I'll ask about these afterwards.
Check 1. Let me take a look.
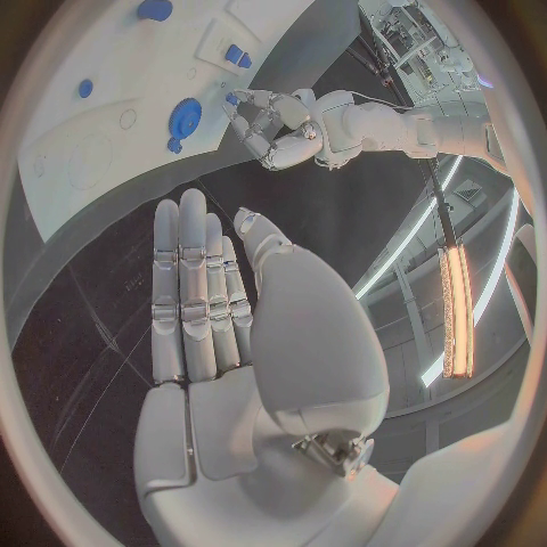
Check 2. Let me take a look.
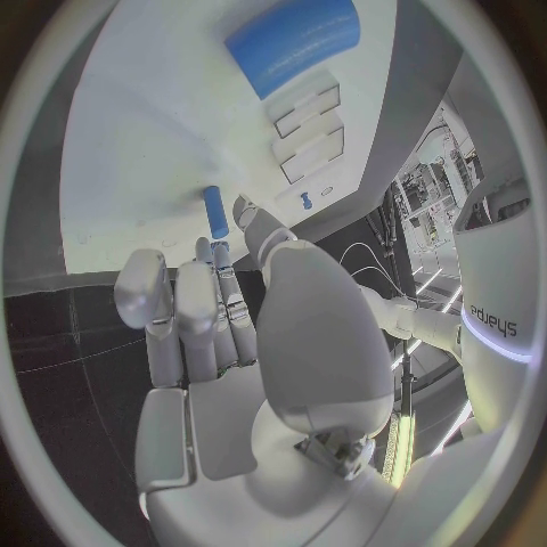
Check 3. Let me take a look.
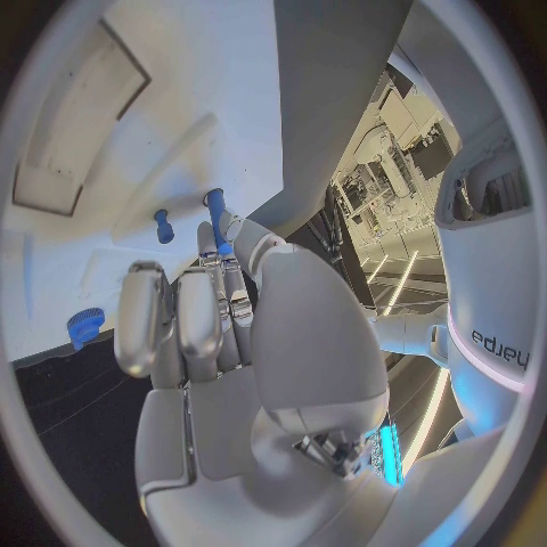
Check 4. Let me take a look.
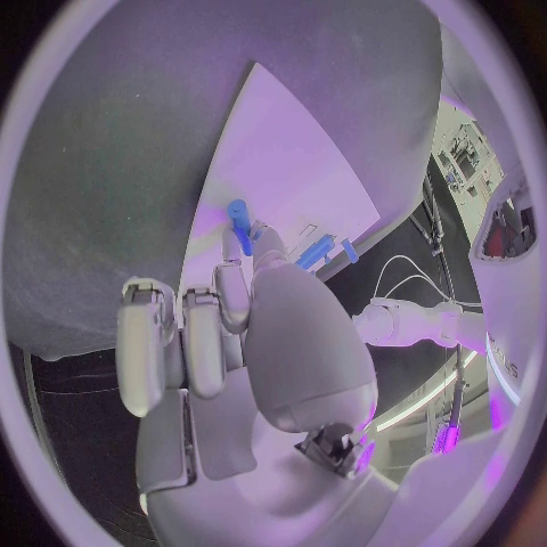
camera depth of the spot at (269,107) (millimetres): 63
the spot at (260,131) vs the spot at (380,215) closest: spot at (260,131)
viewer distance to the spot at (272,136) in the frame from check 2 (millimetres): 113
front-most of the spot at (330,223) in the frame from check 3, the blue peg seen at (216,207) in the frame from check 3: blue peg seen at (216,207) in the frame from check 3
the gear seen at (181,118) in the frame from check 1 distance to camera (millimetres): 168
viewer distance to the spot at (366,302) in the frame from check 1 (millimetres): 2520
